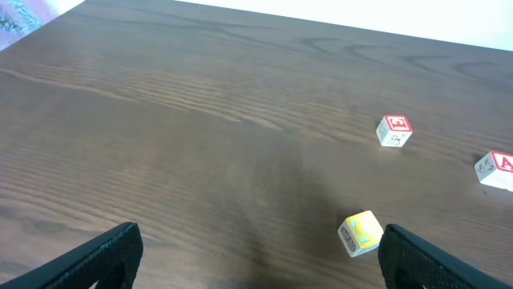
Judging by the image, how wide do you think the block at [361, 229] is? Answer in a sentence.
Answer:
Edge to edge, the block at [361, 229] spans 4.0 centimeters.
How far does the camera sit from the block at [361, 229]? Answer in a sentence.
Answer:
Along the camera's viewing axis, the block at [361, 229] is 24.4 centimeters out.
